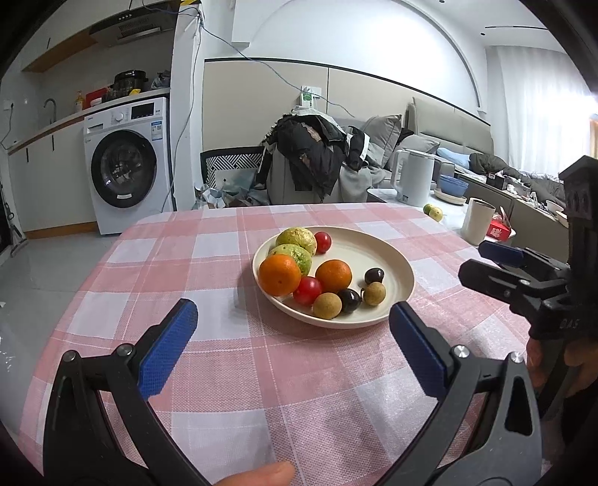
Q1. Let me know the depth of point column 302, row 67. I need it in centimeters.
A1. 155 centimeters

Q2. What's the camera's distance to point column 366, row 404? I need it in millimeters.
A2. 137 millimeters

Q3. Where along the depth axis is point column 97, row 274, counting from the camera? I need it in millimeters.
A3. 246 millimeters

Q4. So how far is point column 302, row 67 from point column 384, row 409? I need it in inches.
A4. 82 inches

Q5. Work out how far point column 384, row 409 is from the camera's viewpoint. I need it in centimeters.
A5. 13 centimeters

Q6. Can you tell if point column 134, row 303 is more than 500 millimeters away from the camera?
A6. no

